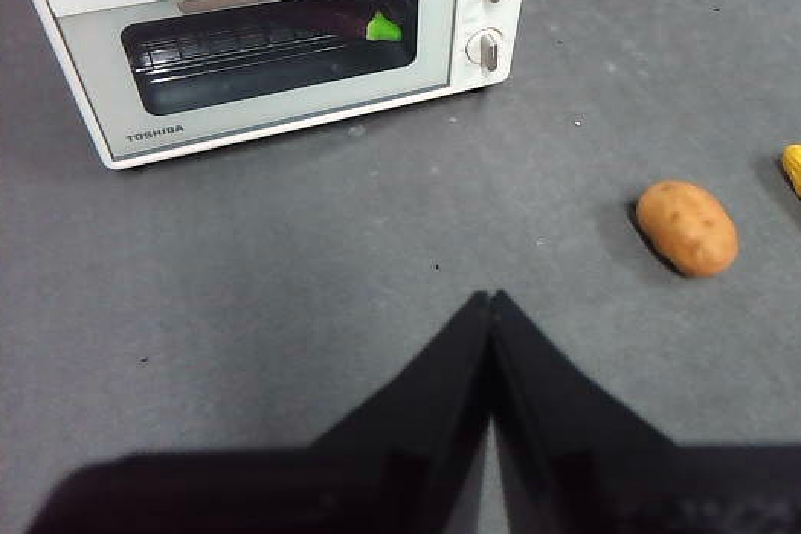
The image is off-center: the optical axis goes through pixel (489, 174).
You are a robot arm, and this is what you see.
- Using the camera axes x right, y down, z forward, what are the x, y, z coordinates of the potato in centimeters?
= (15.8, 4.2, 55.0)
